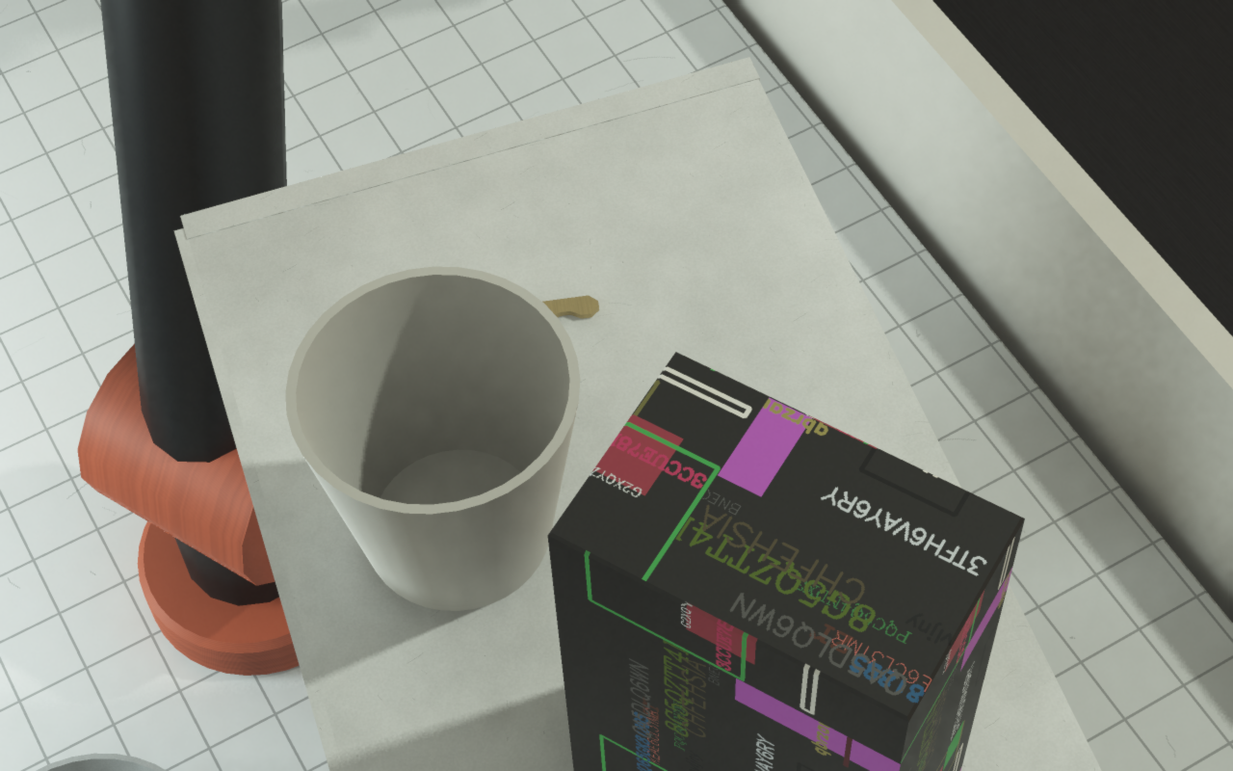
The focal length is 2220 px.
Prompt: What is the distance between the camera and the spot at pixel [23, 606]? (Unit: meters)
Response: approx. 1.235 meters

Prompt: Which has more distance from the camera: the spot at pixel [963, 468] or the cup at [439, 428]?
Response: the spot at pixel [963, 468]

Prompt: Report the point-to-point distance between the cup at [439, 428] and the spot at pixel [215, 624]. (Unit: meters)
Response: approx. 0.520 meters

